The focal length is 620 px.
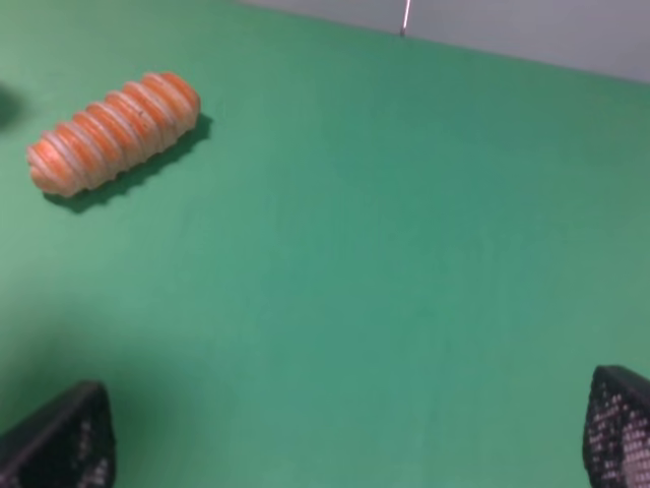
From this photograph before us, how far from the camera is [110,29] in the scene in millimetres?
626

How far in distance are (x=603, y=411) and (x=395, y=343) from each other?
30.3 cm

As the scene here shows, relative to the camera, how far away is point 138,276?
437 millimetres

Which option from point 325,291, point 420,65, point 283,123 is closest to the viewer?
point 325,291

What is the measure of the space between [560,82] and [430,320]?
0.321m

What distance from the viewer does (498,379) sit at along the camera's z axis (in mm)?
403

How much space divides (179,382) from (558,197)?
13.07 inches

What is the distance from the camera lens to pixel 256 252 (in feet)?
1.498

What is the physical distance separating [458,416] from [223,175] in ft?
0.858

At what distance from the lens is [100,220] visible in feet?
1.533

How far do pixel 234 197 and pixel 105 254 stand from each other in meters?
0.106

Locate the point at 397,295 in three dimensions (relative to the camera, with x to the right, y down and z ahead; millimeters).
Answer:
(50, 36, 440)

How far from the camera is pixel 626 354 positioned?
1.380ft

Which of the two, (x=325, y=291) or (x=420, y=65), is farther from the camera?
(x=420, y=65)

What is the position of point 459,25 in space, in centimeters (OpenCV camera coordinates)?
(13.3, -21.9, 62.5)

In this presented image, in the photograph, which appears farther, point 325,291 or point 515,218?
point 515,218

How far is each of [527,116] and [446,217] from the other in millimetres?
158

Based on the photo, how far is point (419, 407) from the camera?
0.388 metres

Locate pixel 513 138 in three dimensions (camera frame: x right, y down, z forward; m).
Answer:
(0.167, -0.095, 0.556)

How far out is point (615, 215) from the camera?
1.649 feet

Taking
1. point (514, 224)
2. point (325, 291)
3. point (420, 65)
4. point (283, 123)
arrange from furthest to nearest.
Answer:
point (420, 65)
point (283, 123)
point (514, 224)
point (325, 291)

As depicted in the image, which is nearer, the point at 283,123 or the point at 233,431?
the point at 233,431

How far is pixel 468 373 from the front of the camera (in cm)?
40.4
